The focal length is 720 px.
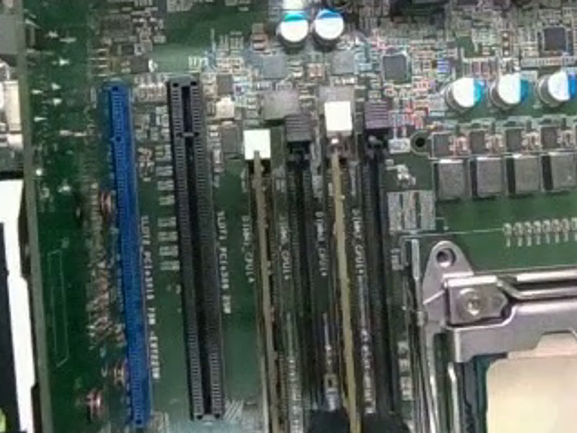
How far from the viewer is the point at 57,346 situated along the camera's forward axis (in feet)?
0.441

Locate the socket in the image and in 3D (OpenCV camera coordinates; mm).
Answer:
(559, 423), at (73, 56, 195)

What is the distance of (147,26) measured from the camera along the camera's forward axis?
0.195 metres

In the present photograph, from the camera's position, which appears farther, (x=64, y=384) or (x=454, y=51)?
(x=454, y=51)

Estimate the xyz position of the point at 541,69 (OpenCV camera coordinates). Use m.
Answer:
(0.071, -0.041, 0.197)

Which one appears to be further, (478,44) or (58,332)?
(478,44)

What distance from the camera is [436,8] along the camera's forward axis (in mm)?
192

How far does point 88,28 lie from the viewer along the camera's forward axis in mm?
166

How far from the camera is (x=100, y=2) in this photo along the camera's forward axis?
188 millimetres

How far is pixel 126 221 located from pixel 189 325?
0.108ft

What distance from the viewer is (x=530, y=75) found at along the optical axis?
0.197 metres

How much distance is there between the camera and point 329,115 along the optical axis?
17.9cm

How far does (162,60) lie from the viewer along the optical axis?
19.5 cm

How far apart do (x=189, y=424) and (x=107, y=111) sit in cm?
8.7

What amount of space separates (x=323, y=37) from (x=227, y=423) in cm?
10.8

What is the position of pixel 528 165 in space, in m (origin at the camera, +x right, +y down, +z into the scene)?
(0.066, -0.014, 0.194)

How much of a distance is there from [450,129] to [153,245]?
0.288 feet

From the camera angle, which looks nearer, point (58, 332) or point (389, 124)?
point (58, 332)
